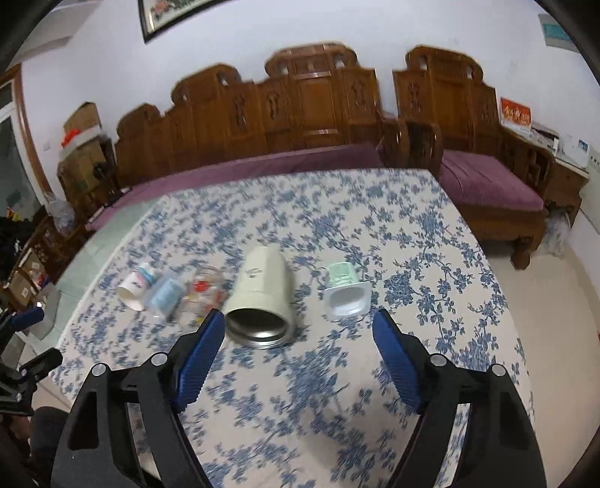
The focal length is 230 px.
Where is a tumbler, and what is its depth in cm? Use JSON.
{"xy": [261, 297], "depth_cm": 26.1}
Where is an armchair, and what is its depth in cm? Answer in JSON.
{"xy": [480, 150], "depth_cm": 97.0}
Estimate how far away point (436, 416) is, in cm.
4.7
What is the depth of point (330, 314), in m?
0.32
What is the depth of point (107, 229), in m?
0.74
